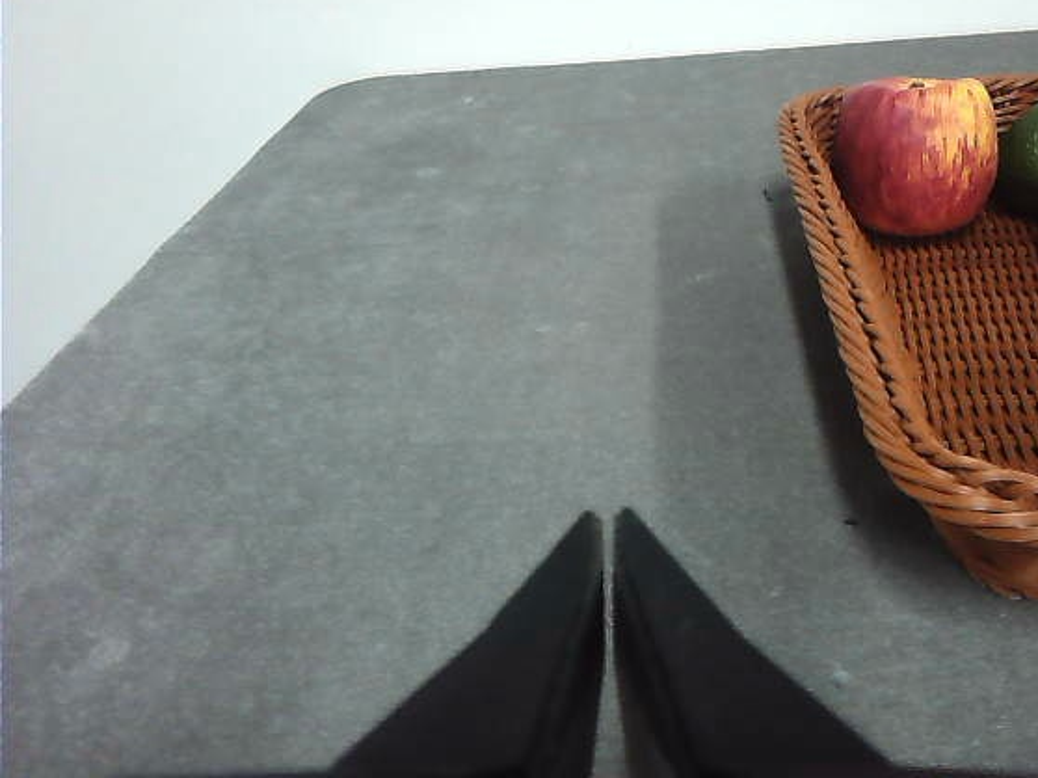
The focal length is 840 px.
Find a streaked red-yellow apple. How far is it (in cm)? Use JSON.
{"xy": [916, 136], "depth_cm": 35.6}
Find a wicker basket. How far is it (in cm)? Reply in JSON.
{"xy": [964, 326], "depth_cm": 33.5}
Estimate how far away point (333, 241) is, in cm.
46.6
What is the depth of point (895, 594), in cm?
24.7
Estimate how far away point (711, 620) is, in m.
0.09
